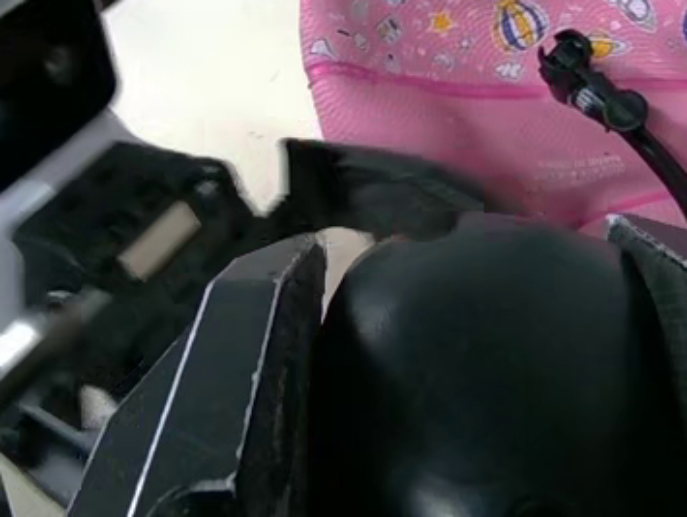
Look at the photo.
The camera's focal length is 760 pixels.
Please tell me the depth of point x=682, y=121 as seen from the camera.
9.0 in
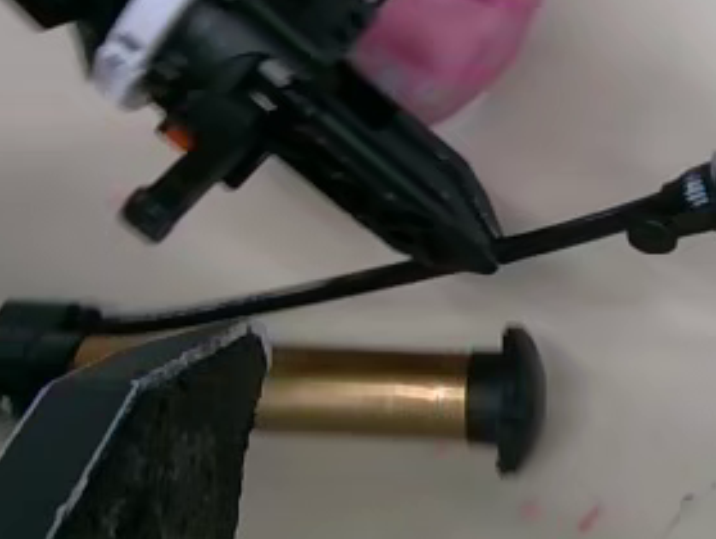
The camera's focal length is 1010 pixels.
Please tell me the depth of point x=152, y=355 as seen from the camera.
3.5 in
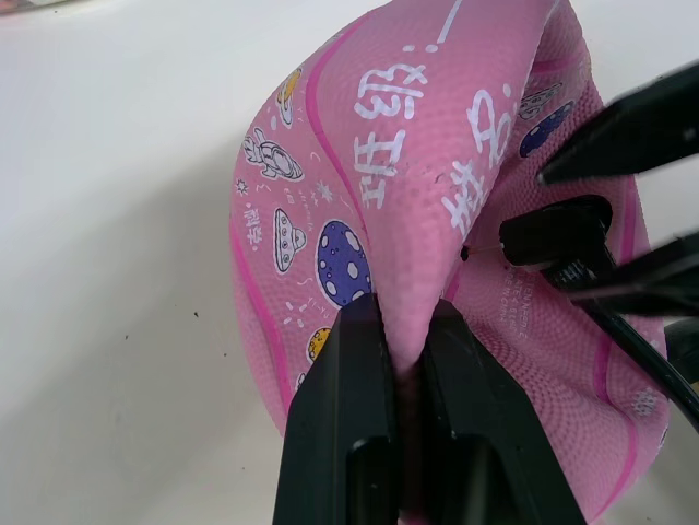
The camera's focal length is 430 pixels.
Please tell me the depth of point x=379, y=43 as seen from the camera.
3.4 in
